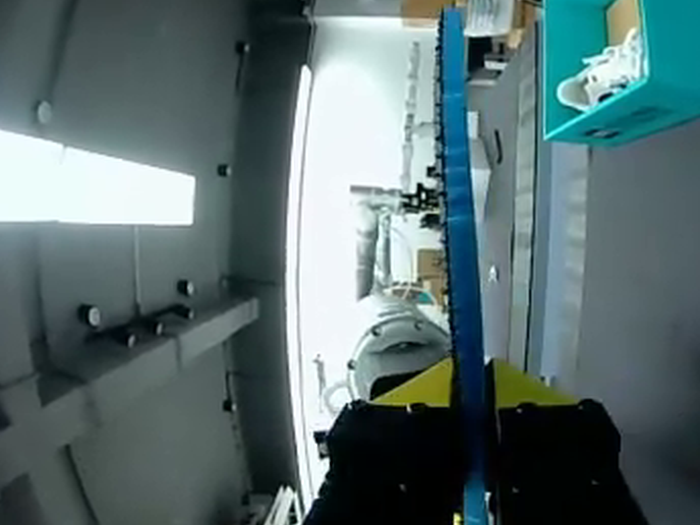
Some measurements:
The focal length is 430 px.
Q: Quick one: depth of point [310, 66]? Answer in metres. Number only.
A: 4.73
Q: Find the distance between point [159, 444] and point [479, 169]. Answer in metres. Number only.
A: 3.64
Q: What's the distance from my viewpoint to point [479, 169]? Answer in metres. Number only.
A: 1.92
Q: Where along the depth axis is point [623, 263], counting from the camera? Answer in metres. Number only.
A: 0.62
